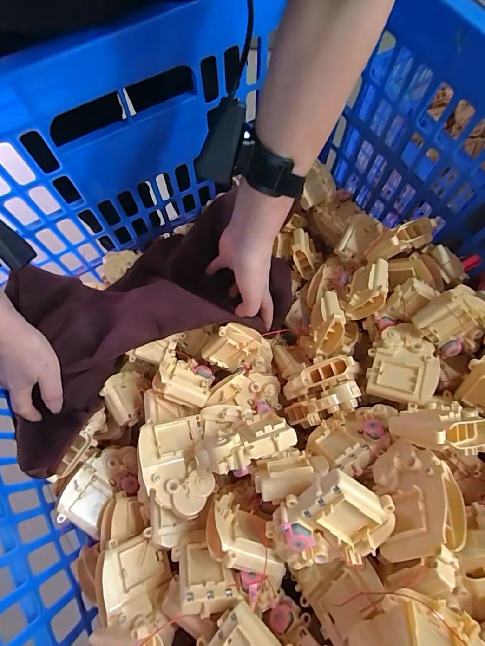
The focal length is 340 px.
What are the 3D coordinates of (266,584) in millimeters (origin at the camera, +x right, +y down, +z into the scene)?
(21, 230, 302)

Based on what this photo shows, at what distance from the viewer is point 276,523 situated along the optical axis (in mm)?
284

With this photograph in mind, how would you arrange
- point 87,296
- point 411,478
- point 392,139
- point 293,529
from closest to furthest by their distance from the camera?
point 293,529 < point 411,478 < point 392,139 < point 87,296

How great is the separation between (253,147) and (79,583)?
485 millimetres

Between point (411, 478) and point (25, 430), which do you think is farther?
point (25, 430)

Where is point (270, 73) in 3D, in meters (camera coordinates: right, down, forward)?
(0.023, -0.204, 0.281)

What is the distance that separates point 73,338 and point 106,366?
5.7 cm

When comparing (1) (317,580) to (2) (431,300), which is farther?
(2) (431,300)

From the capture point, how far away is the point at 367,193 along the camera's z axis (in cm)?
52.3

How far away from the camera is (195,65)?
0.369 m

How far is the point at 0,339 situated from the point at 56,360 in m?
0.065

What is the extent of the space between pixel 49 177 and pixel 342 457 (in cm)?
43.7

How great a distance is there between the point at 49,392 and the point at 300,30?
41.6cm

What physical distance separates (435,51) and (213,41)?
22.1 centimetres

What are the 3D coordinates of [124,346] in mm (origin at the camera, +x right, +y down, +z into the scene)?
(-150, 30, 436)

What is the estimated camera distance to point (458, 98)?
1.114 ft

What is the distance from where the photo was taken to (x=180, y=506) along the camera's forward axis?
1.081 ft

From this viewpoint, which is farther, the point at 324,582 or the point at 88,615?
the point at 88,615

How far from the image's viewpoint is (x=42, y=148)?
354 mm

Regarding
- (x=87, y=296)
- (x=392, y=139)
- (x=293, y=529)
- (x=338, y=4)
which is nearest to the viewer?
(x=338, y=4)

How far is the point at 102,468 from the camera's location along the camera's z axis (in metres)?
0.409

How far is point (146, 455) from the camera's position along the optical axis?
0.348 m

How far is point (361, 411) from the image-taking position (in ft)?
1.246
